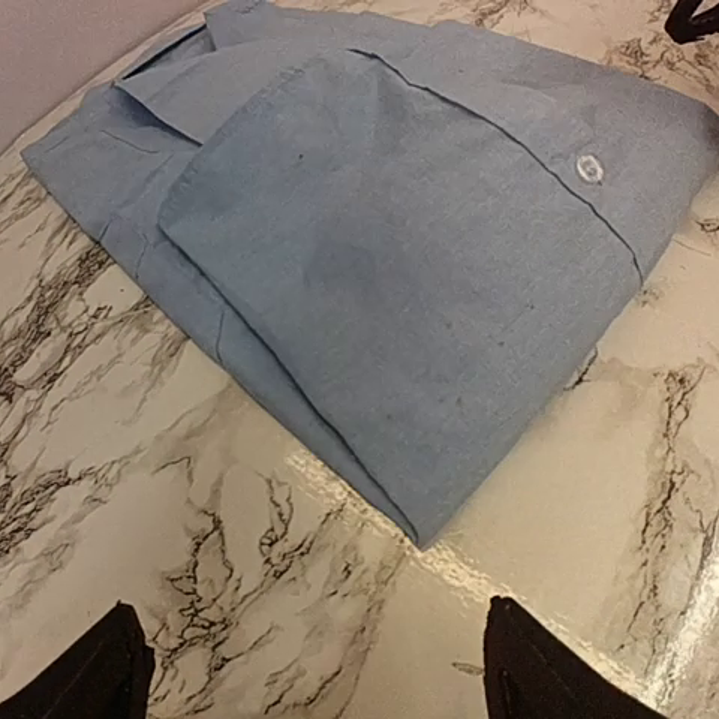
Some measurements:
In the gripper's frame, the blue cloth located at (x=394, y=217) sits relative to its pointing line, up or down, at 0.062 m up.
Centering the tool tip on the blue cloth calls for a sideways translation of 0.031 m right.
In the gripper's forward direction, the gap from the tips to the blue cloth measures 0.130 m.
